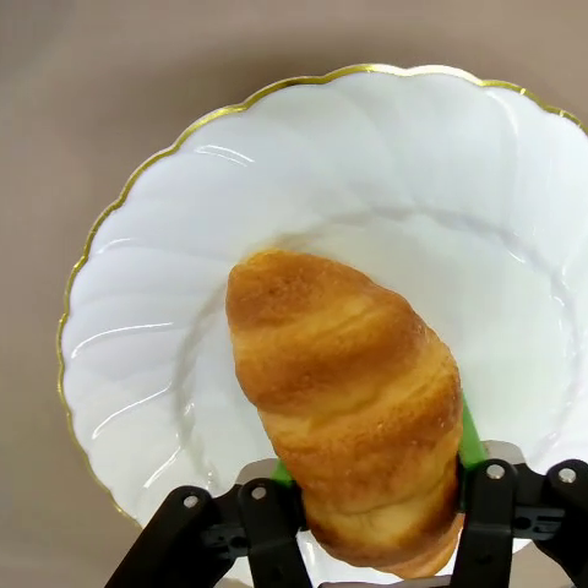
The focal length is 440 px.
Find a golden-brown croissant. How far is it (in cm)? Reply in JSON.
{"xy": [352, 418], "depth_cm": 10.3}
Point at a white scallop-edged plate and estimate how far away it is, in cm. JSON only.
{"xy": [542, 245], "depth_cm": 12.3}
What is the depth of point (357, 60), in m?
0.107
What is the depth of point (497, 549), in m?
0.076
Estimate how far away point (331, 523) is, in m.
0.109
